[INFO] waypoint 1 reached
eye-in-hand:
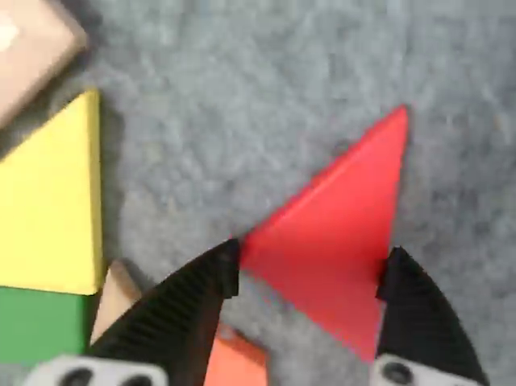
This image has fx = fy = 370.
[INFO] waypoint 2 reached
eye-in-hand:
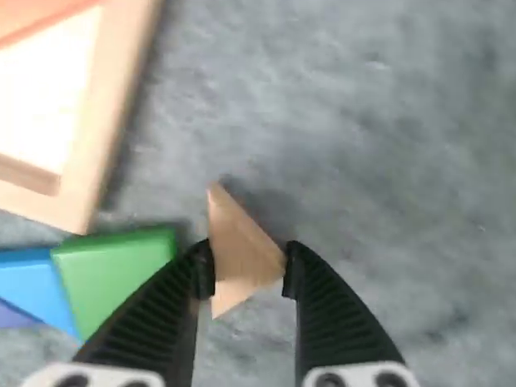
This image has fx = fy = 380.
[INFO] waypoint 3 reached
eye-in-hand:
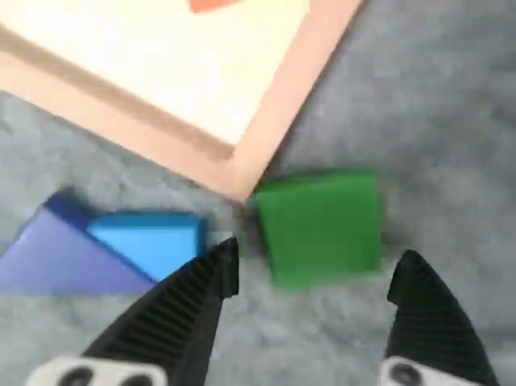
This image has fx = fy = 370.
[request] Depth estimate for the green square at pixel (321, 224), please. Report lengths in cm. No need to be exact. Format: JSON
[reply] {"estimate_cm": 11}
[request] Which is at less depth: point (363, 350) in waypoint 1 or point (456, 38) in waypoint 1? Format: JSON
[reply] {"estimate": "point (456, 38) in waypoint 1"}
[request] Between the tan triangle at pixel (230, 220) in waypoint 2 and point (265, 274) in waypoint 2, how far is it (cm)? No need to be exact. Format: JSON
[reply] {"estimate_cm": 2}
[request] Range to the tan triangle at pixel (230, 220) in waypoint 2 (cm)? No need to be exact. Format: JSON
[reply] {"estimate_cm": 11}
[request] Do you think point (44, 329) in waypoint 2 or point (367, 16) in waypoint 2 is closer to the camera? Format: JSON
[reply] {"estimate": "point (367, 16) in waypoint 2"}
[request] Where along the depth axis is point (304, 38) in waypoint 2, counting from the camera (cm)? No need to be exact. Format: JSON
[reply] {"estimate_cm": 10}
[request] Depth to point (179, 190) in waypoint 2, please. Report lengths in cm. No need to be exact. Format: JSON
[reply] {"estimate_cm": 11}
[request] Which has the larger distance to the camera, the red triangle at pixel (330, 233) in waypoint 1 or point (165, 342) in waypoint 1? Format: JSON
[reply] {"estimate": "red triangle at pixel (330, 233) in waypoint 1"}
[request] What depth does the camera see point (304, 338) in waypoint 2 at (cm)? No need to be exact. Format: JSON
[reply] {"estimate_cm": 9}
